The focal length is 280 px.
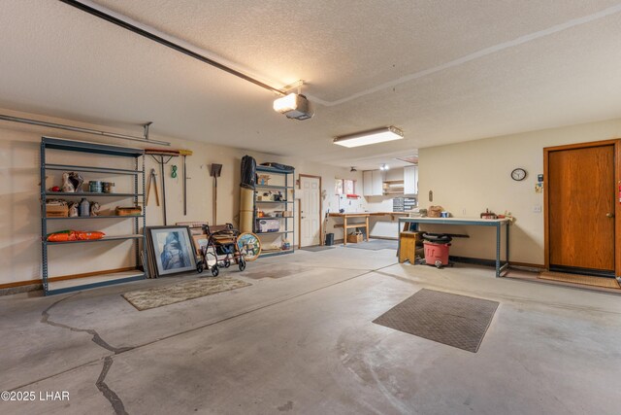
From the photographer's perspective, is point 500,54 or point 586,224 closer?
point 500,54

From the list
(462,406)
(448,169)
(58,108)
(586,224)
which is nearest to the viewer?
(462,406)

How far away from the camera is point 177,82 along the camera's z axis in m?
3.11

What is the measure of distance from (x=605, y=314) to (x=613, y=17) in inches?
116

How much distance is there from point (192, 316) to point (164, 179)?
133 inches

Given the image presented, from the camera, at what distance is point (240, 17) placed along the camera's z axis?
2.05 m

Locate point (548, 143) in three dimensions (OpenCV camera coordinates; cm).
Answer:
(426, -114, 501)

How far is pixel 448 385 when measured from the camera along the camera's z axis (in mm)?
1884

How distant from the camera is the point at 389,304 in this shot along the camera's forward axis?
343 centimetres

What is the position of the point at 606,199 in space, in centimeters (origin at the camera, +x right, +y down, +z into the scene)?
(482, -13, 455)

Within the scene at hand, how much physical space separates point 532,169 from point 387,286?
360 cm

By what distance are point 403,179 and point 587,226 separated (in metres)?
5.49

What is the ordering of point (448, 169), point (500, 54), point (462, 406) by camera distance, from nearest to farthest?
point (462, 406) → point (500, 54) → point (448, 169)

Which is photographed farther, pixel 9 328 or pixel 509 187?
pixel 509 187

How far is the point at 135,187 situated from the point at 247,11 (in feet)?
14.1

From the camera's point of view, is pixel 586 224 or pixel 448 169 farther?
pixel 448 169

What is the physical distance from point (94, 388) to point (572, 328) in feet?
13.4

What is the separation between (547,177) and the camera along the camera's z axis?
504 cm

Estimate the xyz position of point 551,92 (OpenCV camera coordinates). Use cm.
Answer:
(291, -138, 339)

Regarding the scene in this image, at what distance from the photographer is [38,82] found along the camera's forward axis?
310 centimetres

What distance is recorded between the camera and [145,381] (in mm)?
1930

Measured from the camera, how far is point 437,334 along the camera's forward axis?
8.61 feet

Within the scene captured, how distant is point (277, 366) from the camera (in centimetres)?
211
